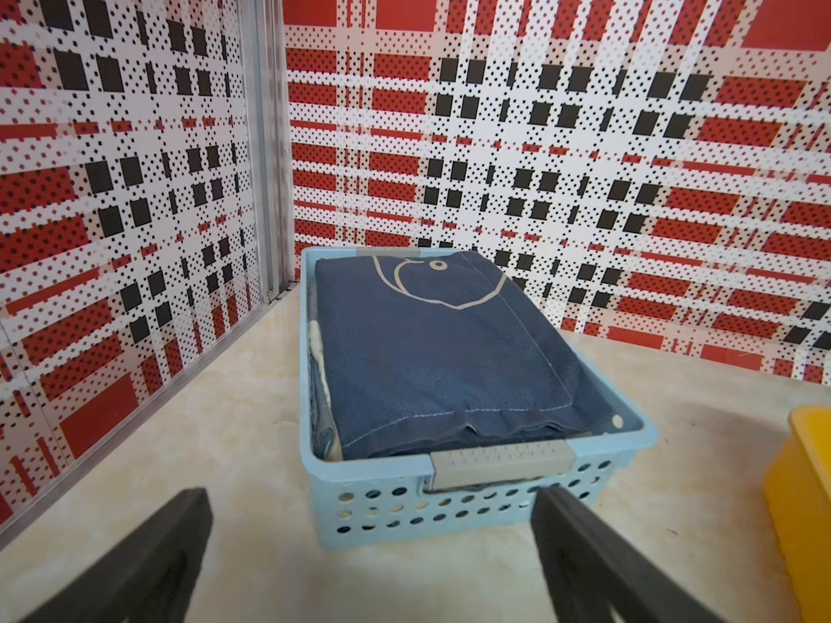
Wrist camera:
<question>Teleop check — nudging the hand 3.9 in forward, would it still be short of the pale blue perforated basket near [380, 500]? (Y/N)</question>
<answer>N</answer>
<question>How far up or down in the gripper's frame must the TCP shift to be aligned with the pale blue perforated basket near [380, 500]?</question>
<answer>3.4 in down</answer>
